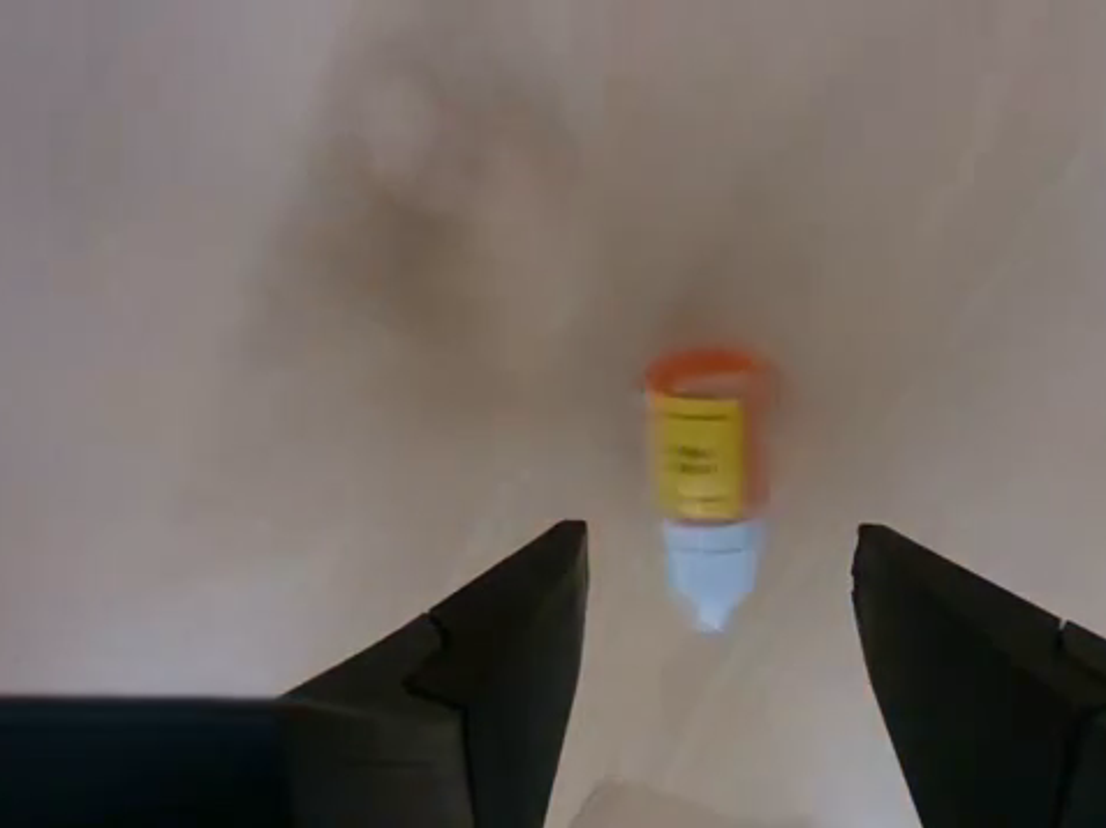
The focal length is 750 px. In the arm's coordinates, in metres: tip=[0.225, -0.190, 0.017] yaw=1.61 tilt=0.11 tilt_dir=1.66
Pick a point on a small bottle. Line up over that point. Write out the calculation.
Small bottle: pixel (704, 382)
Spot straight below the gripper: (689, 486)
Gap right in the image ~ 0.004 m
Gap up in the image ~ 0.017 m
Image right, in the arm's axes = (cos(yaw), sin(yaw)) = (cos(1.61), sin(1.61)) = (-0.039, 0.999)
Image up, in the arm's axes = (-sin(yaw), cos(yaw)) = (-0.999, -0.039)
Move = gap right * image right + gap up * image up = 0.004 * (-0.039, 0.999) + 0.017 * (-0.999, -0.039) = (-0.017, 0.003) m
Target = tip + move = (0.225, -0.190) + (-0.017, 0.003) = (0.208, -0.187) m
Distance to move = sqrt((-0.017)**2 + 0.003**2) = 0.017 m
Lined up already (within 0.02 m)? 0.017 < 0.02, so yes
